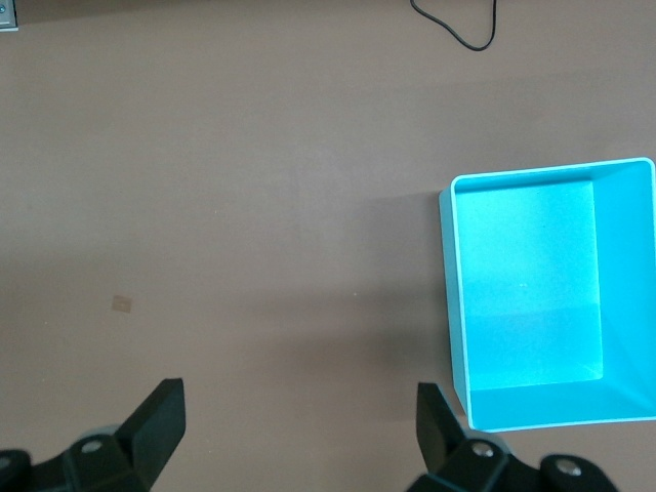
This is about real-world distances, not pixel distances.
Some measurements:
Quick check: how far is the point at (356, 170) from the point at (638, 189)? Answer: 35.7 cm
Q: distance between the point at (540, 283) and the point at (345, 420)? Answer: 35.1 cm
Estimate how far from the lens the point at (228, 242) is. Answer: 58.5 cm
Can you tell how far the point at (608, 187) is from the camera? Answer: 53.5 cm
